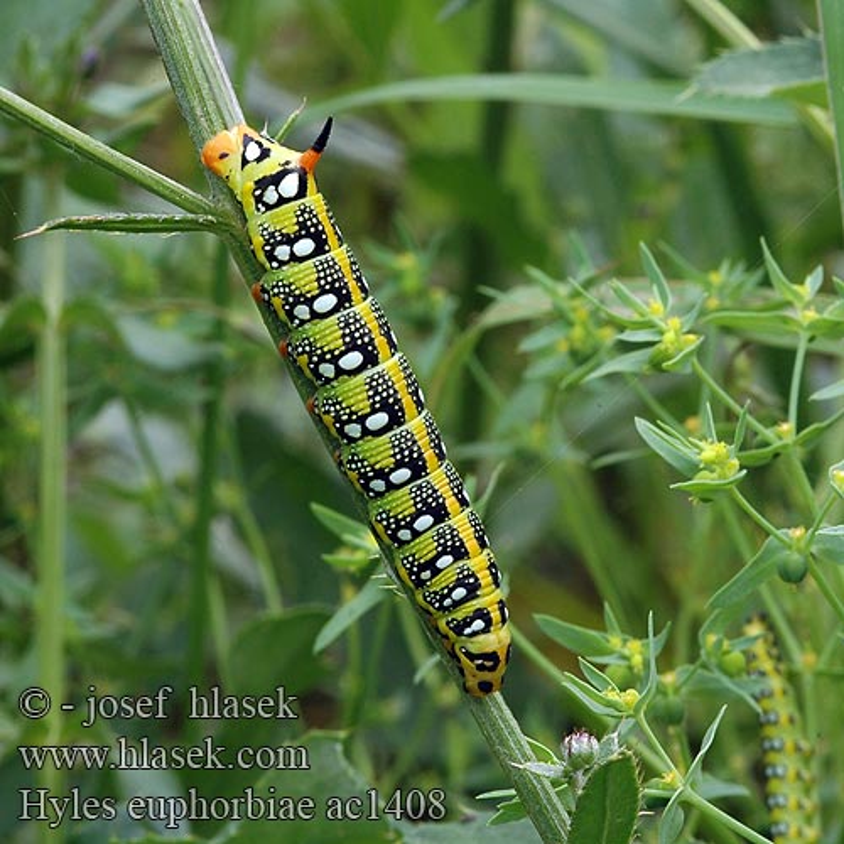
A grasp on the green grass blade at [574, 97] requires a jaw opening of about 0.5cm.
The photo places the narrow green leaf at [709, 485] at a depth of 23.8cm.
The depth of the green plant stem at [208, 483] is 36.9cm.
